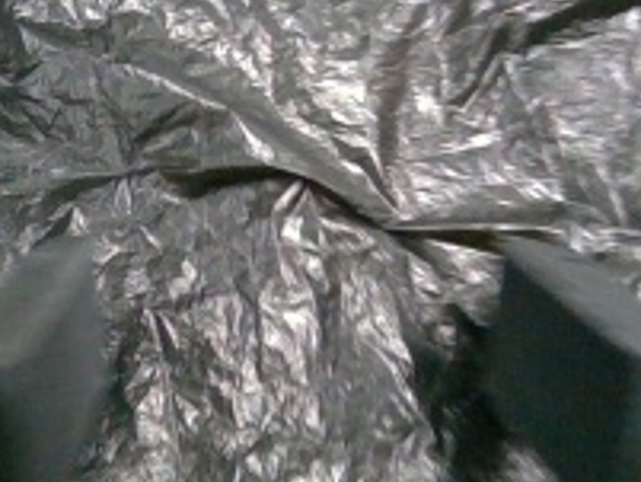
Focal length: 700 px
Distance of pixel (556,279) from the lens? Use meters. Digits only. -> 0.083
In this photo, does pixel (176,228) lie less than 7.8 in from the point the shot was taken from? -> Yes
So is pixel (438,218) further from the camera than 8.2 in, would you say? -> No
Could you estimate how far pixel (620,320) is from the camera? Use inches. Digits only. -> 2.9
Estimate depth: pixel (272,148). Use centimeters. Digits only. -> 12.2
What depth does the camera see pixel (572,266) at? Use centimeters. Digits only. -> 8.8
